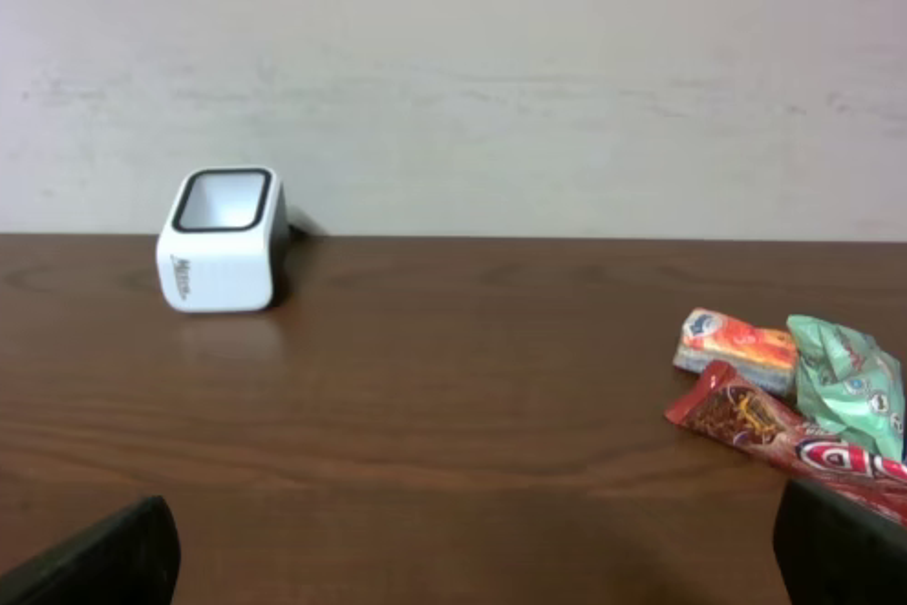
Query: What's the forward offset of the green packet from the fingertips along the tool axis? Answer in centimetres. Format: JSON
Result: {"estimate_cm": 22.1}
Query: How far left or right of the fingertips is the green packet? Answer in centimetres. Format: JSON Count right as positive.
Result: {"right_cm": 21.8}
